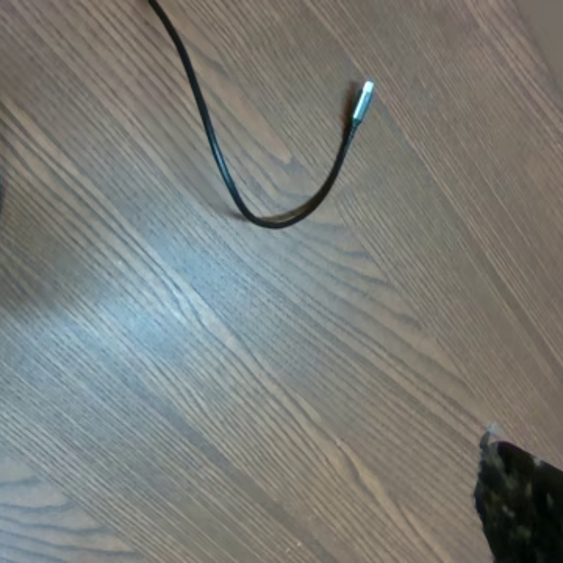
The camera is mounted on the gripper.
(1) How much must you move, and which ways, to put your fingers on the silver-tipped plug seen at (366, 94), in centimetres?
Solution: 9.7 centimeters right / 3.1 centimeters up / 33.3 centimeters forward
